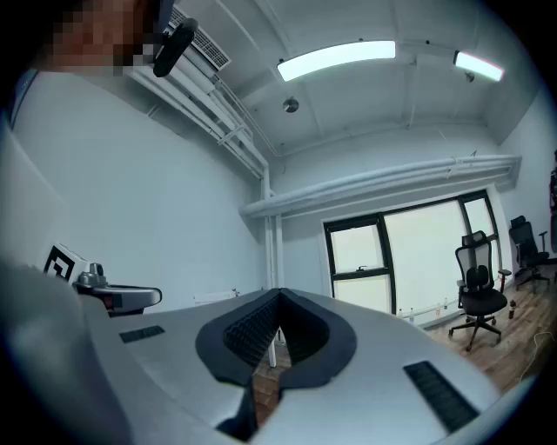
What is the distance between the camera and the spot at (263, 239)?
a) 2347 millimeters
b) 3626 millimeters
a
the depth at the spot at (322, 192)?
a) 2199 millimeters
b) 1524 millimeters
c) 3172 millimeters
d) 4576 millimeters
b
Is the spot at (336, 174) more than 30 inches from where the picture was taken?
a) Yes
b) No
a
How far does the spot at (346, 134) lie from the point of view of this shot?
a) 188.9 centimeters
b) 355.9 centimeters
a
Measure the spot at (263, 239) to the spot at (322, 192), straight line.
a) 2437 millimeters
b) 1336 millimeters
b
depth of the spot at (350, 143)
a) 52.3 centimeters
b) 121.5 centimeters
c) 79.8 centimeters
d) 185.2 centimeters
d
